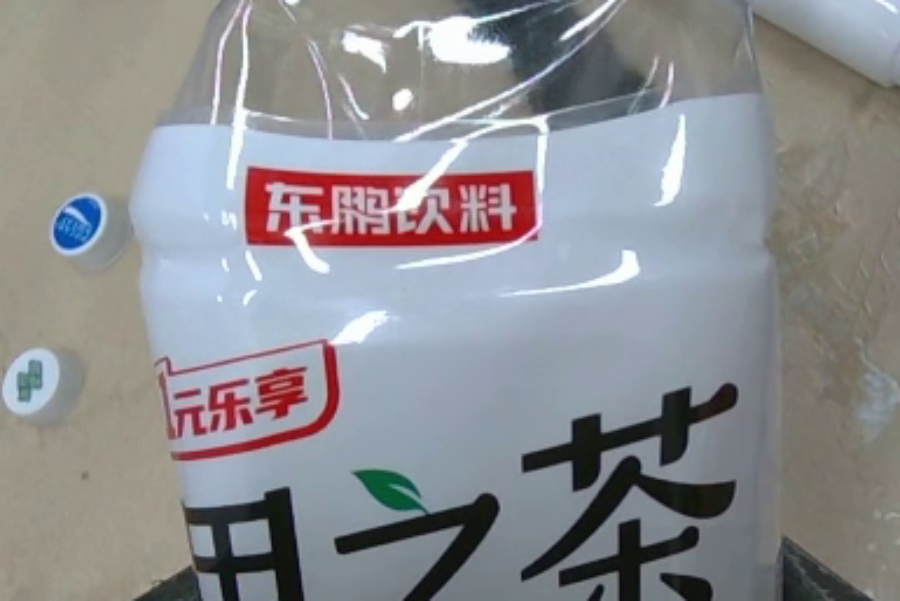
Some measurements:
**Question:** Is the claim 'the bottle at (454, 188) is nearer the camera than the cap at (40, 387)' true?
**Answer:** yes

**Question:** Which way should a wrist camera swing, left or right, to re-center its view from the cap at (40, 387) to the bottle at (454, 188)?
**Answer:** right

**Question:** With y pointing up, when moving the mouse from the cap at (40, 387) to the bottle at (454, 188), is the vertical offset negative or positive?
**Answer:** positive

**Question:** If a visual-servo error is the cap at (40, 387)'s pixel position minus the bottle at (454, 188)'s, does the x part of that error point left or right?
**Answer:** left

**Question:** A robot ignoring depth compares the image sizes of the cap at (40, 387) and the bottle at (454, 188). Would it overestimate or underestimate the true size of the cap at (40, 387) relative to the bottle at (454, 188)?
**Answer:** underestimate

